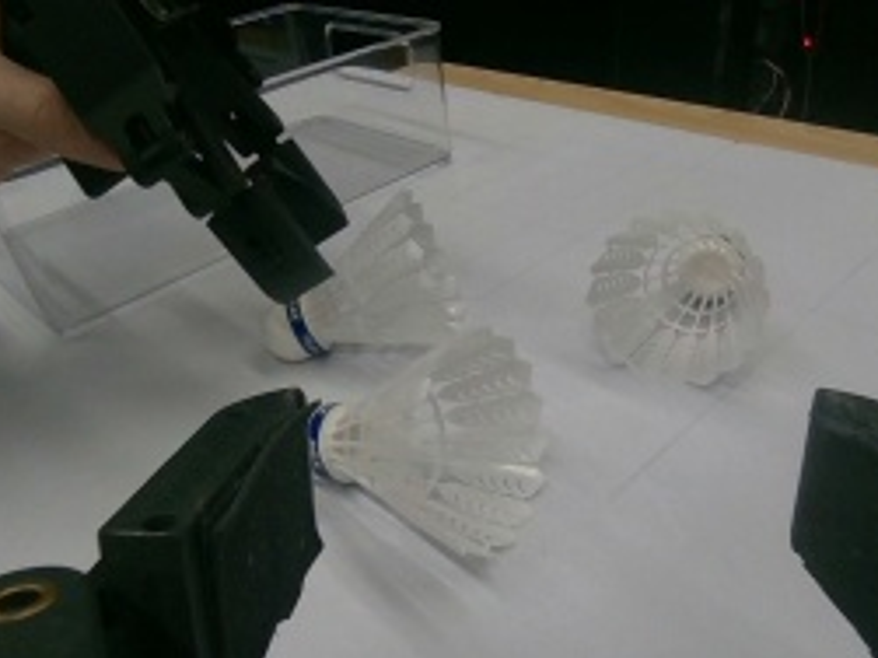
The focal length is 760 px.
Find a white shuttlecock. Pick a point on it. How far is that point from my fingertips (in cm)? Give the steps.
Where the fingertips would meet: pixel (549, 445), depth ≈ 11.0 cm
White shuttlecock: pixel (680, 295), depth ≈ 26.5 cm
Ahead = object depth - fingertip depth = 26.5 - 11.0 = 15.5 cm
Right of the fingertips ≈ 5.9 cm
Down from the fingertips ≈ -4.7 cm
Distance = sqrt(ahead^2 + right^2 + down^2) = sqrt(15.5^2 + 5.9^2 + (-4.7)^2) = 17.2 cm
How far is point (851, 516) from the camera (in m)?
0.089
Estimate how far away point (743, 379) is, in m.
0.277
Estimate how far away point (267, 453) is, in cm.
8.1
